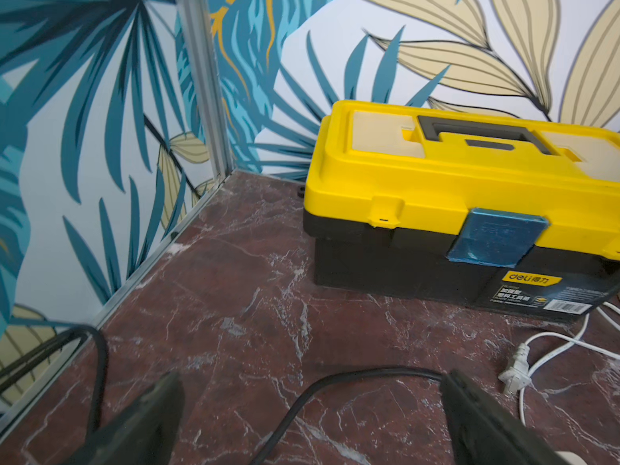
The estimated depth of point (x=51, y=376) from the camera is 0.267 metres.
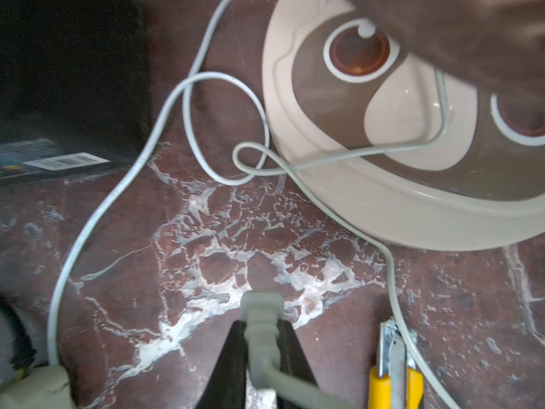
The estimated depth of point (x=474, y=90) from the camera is 0.131 metres.
